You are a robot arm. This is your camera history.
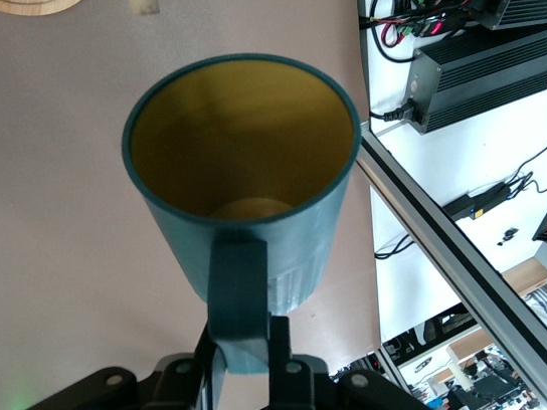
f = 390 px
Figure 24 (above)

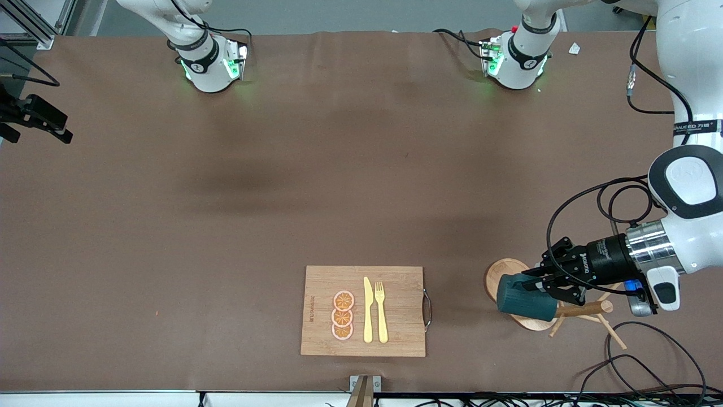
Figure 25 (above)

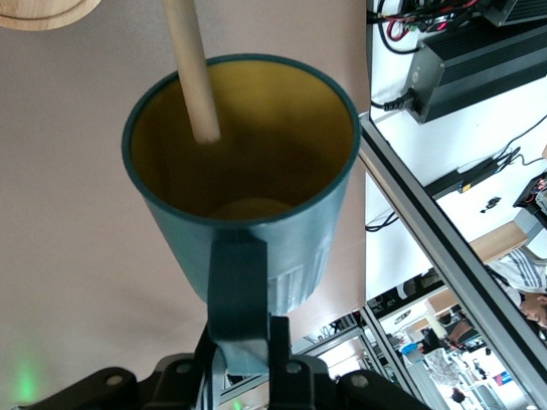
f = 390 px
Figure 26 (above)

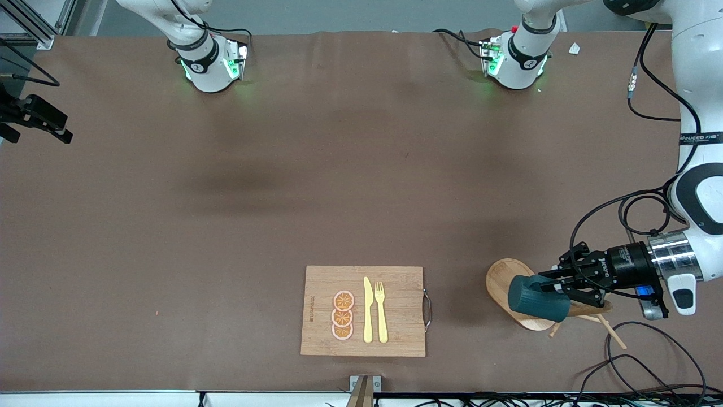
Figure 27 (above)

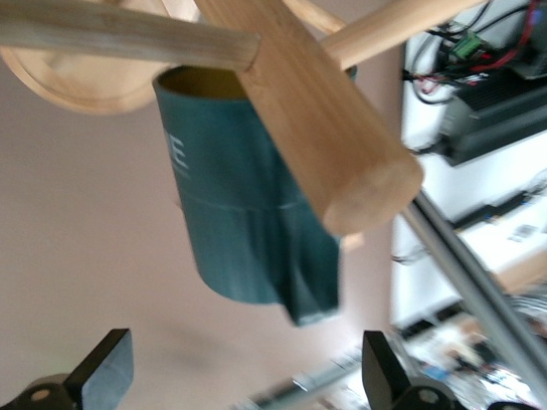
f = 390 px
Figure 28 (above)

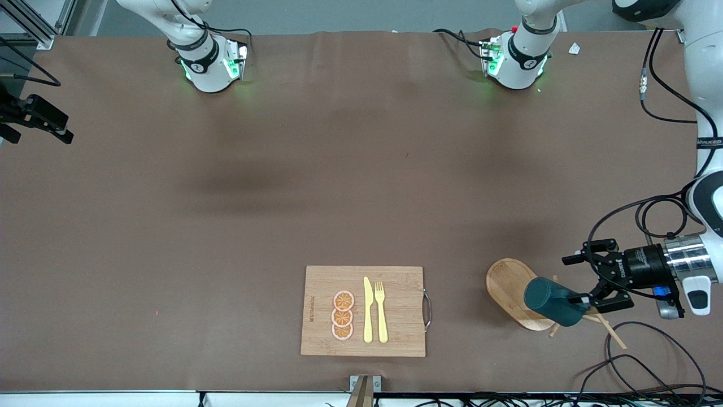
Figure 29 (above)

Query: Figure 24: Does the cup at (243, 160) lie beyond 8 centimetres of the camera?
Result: yes
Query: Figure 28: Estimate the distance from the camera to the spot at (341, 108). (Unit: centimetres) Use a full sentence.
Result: The photo places the spot at (341, 108) at a depth of 8.6 centimetres.
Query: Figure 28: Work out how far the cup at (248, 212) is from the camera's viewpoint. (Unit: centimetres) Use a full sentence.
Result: The photo places the cup at (248, 212) at a depth of 13.3 centimetres.
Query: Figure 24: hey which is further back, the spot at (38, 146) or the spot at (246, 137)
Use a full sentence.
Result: Comparing the spot at (246, 137) and the spot at (38, 146), the more distant object is the spot at (38, 146).
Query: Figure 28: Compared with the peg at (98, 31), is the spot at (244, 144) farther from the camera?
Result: yes
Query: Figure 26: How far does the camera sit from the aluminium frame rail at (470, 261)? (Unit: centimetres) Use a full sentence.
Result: In camera coordinates, the aluminium frame rail at (470, 261) has a depth of 47.3 centimetres.
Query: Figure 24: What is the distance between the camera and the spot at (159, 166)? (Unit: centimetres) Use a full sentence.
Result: The spot at (159, 166) appears at a camera distance of 14.6 centimetres.
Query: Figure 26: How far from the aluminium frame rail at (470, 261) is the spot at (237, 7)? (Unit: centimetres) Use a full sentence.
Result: Measured in 3D, the distance from the spot at (237, 7) to the aluminium frame rail at (470, 261) is 39.2 centimetres.
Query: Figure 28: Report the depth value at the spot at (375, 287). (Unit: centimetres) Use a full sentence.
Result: From the lens, the spot at (375, 287) is about 111.5 centimetres away.
